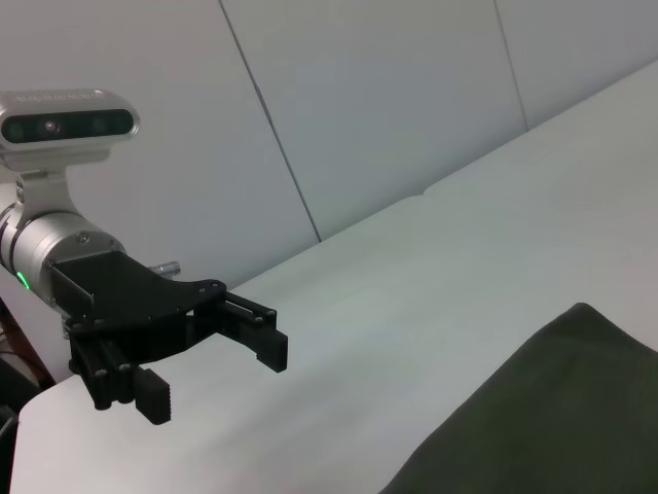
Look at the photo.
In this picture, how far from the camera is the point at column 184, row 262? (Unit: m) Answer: 0.837 meters
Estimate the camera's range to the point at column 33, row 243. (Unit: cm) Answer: 38.5 centimeters
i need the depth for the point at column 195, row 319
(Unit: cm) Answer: 35.8 centimeters
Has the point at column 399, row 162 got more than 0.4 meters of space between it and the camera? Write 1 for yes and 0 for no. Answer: 1
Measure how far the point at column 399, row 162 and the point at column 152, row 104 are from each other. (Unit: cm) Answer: 35.6 centimeters
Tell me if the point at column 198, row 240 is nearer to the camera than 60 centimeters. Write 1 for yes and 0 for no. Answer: 0
